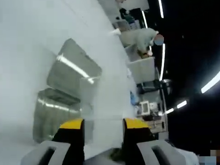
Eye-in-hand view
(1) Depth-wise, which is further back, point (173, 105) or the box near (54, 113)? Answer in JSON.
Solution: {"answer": "point (173, 105)"}
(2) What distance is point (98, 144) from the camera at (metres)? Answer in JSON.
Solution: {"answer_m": 0.334}
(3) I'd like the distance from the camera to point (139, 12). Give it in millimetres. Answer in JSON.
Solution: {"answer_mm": 2928}
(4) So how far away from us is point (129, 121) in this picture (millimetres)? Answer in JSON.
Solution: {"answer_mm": 102}
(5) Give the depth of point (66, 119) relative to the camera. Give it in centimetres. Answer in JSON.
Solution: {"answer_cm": 23.0}
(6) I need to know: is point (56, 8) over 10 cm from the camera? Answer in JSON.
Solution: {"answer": true}
